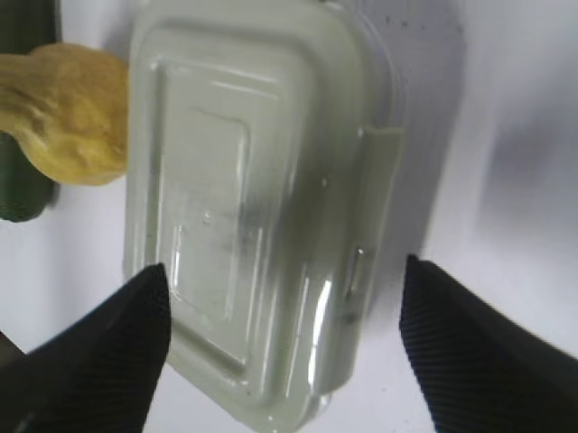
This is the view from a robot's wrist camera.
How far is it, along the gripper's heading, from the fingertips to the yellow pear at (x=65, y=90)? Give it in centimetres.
Approximately 11.3 centimetres.
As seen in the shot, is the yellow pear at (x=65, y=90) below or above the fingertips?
In the shot, the yellow pear at (x=65, y=90) is above the fingertips.
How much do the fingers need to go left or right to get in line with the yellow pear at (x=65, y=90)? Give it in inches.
Maybe 4.0 inches to the left.
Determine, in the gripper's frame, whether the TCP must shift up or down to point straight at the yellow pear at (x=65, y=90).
Go up.
